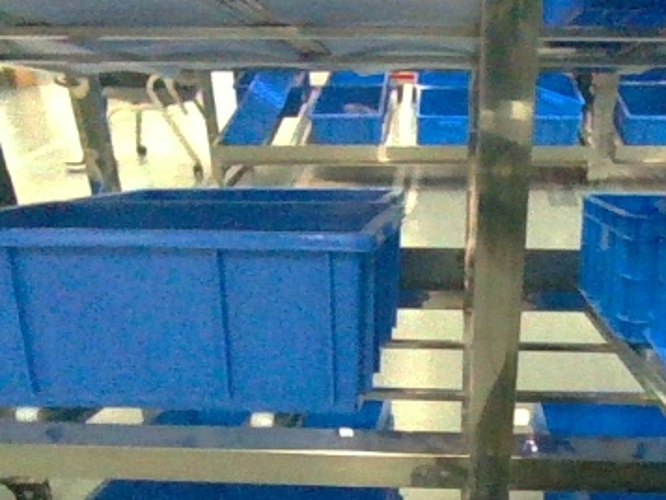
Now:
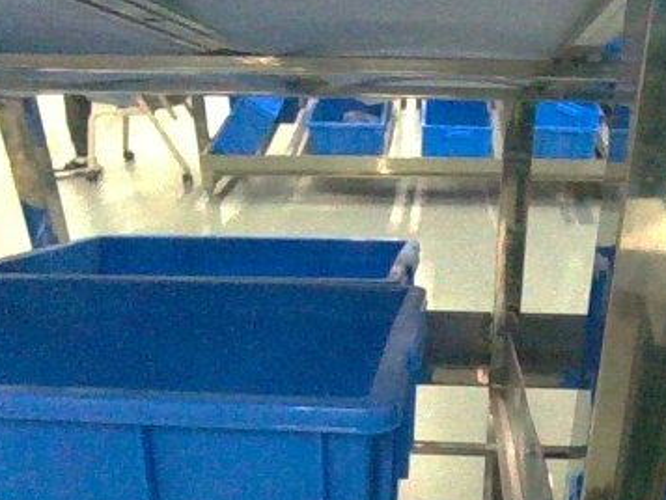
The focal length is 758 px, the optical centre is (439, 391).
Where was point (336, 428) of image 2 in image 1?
[338, 247]
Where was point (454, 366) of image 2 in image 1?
[435, 290]
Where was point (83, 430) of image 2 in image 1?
[180, 253]
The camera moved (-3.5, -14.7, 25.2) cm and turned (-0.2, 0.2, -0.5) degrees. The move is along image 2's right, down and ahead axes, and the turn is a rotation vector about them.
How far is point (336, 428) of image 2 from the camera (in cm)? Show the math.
Match in image 1: (338, 247)
Lens distortion: small
With the camera's turn undone = (338, 247) rotated by (0.2, -0.2, 0.5) degrees = (337, 243)
Disparity in y = 243 - 428 = -185 px
Pixels from centre = 243 - 391 = -148 px
Depth = (focal length × move down - pixels from centre × move ahead) / disparity = (758 × (-14.7) - (-148) × 25.2) / (-185) = (-11142.6 - (-3729.6)) / (-185) = -7413 / (-185) = 40.1 cm
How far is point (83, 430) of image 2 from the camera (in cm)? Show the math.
Match in image 1: (180, 253)
Lens distortion: small
With the camera's turn undone = (180, 253) rotated by (0.2, -0.2, 0.5) degrees = (178, 248)
Disparity in y = 248 - 430 = -182 px
Pixels from centre = 248 - 391 = -143 px
Depth = (focal length × move down - pixels from centre × move ahead) / disparity = (758 × (-14.7) - (-143) × 25.2) / (-182) = (-11142.6 - (-3603.6)) / (-182) = -7539 / (-182) = 41.4 cm
